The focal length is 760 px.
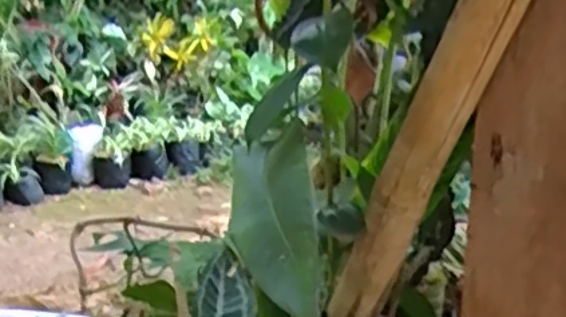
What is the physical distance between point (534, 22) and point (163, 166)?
2.10 metres

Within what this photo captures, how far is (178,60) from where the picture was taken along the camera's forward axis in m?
2.94

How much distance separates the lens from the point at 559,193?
26.00 inches

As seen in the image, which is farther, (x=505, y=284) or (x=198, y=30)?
(x=198, y=30)

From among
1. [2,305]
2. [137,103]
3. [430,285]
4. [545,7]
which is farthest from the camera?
[137,103]

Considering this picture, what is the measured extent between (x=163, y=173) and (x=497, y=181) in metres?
2.06

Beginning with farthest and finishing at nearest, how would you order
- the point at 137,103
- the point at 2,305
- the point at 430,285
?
1. the point at 137,103
2. the point at 2,305
3. the point at 430,285

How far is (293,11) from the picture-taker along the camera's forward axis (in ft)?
2.47

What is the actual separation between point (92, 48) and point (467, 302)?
2342 millimetres

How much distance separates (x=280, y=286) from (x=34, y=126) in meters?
2.10

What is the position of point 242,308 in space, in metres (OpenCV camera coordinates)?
(-0.044, 0.162, 0.827)

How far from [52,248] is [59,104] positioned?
662mm

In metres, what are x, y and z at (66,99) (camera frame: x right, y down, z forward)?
(-0.738, -0.200, 2.534)

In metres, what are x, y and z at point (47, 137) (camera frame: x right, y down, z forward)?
(-0.732, -0.066, 2.318)

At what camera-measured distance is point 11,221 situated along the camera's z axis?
2.29 metres

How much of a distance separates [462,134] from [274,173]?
0.18 metres

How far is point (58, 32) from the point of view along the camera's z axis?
2.67m

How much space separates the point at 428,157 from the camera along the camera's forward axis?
70.4 cm

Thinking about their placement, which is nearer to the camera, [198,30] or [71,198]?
[71,198]

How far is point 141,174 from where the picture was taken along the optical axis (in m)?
2.61

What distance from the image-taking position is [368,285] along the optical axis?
782 mm

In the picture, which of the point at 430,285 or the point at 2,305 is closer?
the point at 430,285

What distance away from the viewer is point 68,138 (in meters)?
2.30
